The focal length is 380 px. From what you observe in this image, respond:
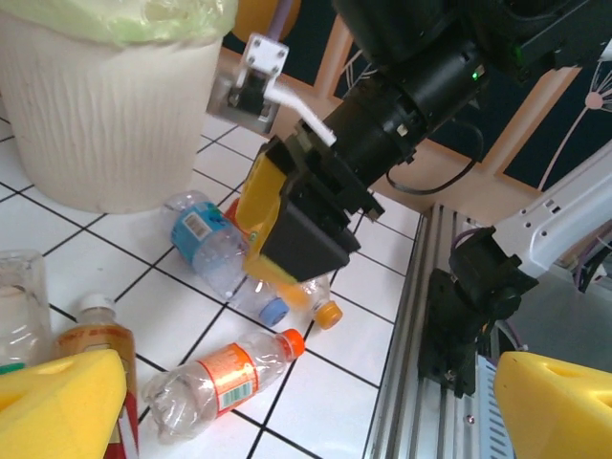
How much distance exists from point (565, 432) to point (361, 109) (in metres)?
0.21

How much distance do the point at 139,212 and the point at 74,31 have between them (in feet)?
0.78

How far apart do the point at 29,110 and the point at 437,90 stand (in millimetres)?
404

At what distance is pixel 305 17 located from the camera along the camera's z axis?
0.68m

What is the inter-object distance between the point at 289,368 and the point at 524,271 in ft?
0.90

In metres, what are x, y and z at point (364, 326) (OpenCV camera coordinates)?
(0.077, 0.121, 0.481)

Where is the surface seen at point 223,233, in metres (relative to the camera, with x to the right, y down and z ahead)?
(-0.093, 0.002, 0.434)

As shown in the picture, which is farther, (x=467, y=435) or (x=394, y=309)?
(x=394, y=309)

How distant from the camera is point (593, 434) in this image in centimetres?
6.5

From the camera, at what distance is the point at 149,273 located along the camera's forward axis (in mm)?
442

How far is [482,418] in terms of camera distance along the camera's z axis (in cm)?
43.4

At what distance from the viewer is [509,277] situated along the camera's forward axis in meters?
0.41

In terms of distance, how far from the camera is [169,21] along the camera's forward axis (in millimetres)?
344

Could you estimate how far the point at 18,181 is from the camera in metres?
0.48

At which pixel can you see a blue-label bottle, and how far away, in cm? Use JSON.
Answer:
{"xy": [206, 244], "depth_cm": 42.5}

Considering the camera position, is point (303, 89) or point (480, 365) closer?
point (480, 365)

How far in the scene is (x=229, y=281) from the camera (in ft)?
1.46

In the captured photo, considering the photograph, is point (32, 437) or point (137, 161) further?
point (137, 161)
